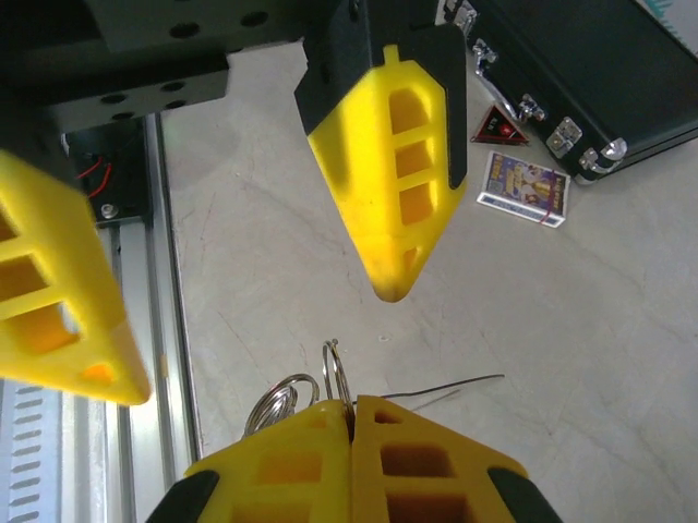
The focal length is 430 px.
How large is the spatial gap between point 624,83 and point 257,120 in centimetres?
39.5

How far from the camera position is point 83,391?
3.62 inches

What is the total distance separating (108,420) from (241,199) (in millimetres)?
220

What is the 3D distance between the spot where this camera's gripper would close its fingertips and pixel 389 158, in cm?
6.3

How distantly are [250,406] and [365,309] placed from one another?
128mm

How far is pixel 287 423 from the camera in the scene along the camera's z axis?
0.079m

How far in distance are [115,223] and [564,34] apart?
1.694 ft

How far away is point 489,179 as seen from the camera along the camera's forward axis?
44.2 centimetres

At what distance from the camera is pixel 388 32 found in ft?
0.310

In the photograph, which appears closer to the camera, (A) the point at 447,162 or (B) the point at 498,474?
(B) the point at 498,474

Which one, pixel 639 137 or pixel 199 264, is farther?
pixel 639 137

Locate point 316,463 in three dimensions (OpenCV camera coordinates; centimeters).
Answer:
(-0.5, 3.4, 7.1)

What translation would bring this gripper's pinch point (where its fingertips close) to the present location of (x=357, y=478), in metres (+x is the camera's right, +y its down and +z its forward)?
(0.000, -0.004, -0.032)

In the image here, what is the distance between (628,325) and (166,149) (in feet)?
1.605

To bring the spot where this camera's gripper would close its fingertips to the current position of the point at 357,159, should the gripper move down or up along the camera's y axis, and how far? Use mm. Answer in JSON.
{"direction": "up", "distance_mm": 63}

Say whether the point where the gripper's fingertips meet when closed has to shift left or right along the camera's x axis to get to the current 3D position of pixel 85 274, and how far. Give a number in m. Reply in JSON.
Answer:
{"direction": "left", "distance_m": 0.058}

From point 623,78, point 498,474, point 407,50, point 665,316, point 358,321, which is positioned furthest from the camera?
point 623,78

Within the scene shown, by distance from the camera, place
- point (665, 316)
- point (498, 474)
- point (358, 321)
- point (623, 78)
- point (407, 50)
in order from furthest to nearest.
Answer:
point (623, 78)
point (665, 316)
point (358, 321)
point (407, 50)
point (498, 474)

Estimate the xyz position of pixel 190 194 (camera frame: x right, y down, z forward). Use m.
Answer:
(-0.149, -0.067, 0.416)

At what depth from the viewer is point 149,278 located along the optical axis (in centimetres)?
37.8

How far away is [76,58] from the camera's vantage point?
95 mm

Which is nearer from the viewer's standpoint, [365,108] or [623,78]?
[365,108]

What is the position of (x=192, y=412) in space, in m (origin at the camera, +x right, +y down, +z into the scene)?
(-0.119, 0.118, 0.336)

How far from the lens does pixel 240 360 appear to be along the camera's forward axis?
35.5 centimetres

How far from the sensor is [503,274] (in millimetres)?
418

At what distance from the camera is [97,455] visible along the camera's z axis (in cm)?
31.5
